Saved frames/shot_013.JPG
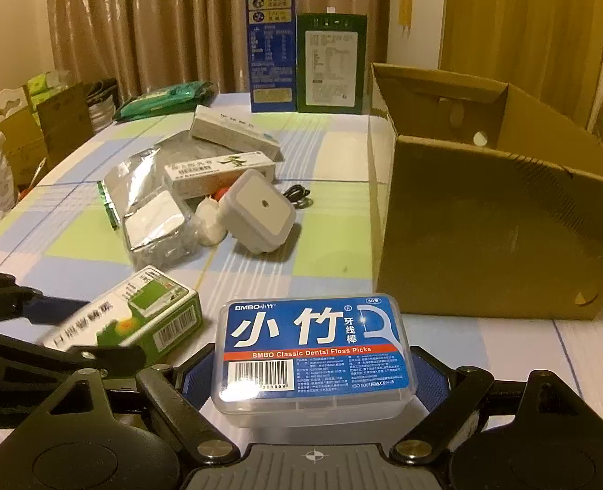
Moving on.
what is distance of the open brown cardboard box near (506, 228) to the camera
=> About 6.9 inches.
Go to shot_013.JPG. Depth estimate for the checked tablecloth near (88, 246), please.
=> About 12.3 inches.
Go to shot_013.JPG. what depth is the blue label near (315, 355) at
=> About 4.6 inches.
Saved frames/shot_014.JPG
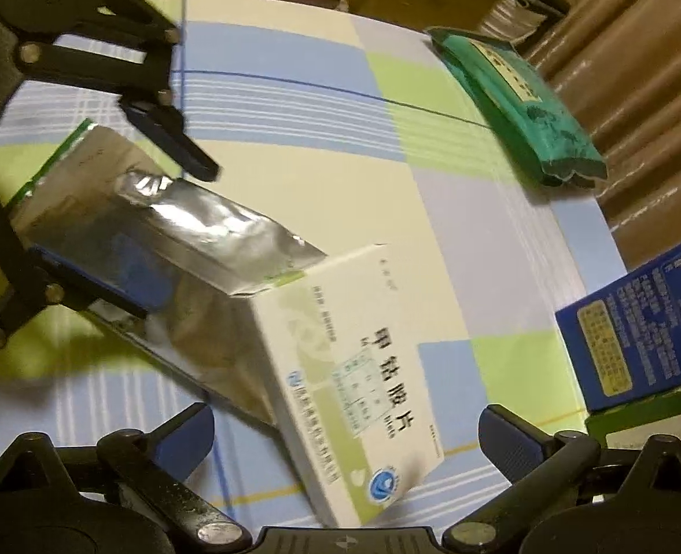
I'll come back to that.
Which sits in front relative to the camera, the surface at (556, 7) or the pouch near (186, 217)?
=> The pouch near (186, 217).
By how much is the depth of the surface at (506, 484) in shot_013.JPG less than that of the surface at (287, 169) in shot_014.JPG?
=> 9.0 inches.
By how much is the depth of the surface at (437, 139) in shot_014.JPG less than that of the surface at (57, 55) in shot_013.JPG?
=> 37.7 inches.
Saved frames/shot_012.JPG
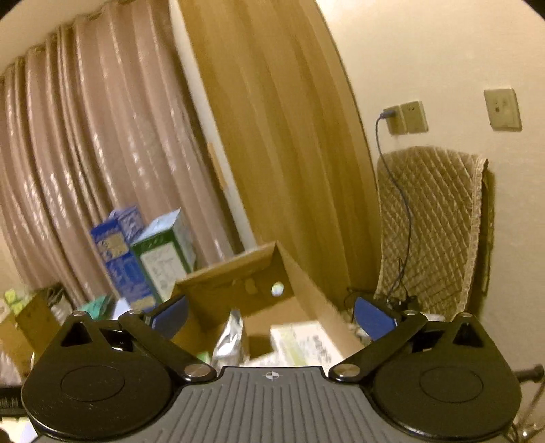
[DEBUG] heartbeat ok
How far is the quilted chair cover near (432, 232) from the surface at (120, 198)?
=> About 61.8 inches.
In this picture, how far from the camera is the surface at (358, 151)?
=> About 32.5 inches.
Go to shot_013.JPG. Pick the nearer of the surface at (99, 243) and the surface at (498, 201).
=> The surface at (498, 201).
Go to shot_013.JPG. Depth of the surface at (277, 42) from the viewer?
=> About 21.0 inches.
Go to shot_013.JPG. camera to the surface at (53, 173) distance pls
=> About 19.0 inches.
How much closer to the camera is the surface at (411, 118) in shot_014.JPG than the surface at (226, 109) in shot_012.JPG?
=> 13.7 inches.
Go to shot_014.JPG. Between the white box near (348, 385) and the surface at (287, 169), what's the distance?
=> About 6.2 inches.
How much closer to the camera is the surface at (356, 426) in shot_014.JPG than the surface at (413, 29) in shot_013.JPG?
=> 27.1 inches.
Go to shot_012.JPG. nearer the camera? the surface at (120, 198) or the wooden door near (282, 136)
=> The wooden door near (282, 136).
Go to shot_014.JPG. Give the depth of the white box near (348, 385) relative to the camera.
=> About 6.3 inches.
